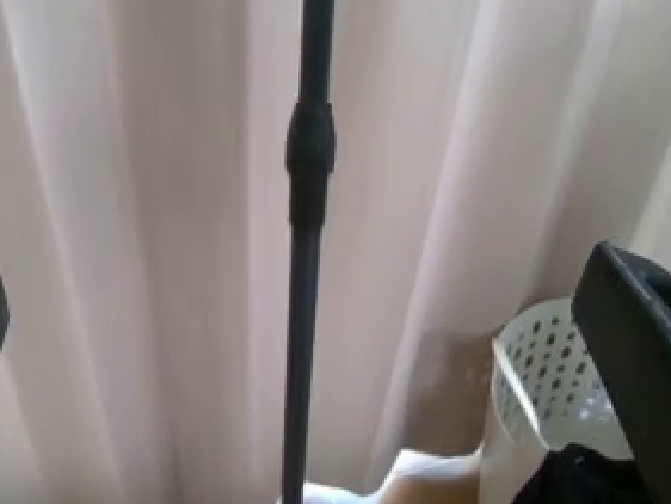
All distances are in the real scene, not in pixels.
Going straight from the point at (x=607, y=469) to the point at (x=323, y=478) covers 46 cm.
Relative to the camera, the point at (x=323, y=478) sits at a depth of 126 cm.
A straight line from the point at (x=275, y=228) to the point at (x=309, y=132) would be 31 cm long.
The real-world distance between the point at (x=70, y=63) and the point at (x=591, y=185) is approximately 69 cm.
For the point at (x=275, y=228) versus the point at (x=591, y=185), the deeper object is the point at (x=591, y=185).
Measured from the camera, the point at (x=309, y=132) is 53 cm away.
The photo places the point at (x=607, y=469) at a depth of 97 cm.
